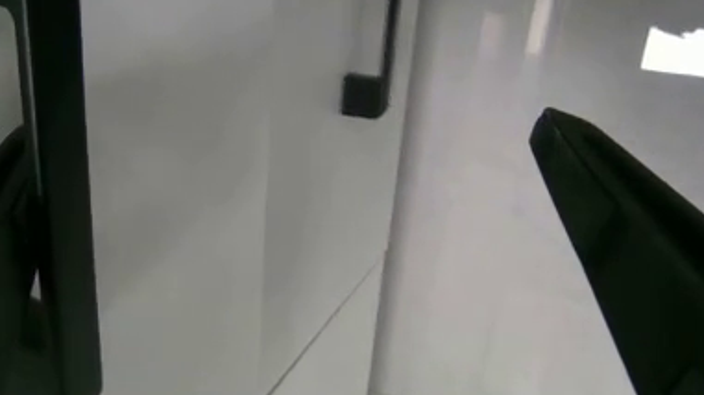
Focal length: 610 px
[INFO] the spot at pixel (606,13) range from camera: 16 in
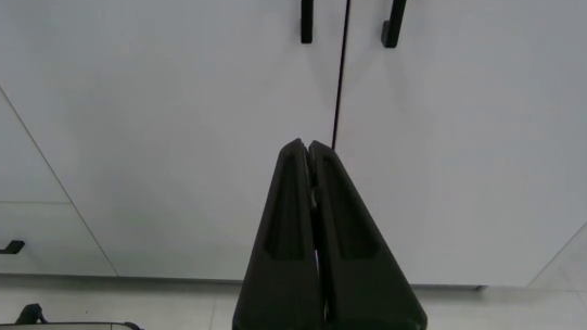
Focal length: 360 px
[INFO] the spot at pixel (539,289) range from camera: 28 in
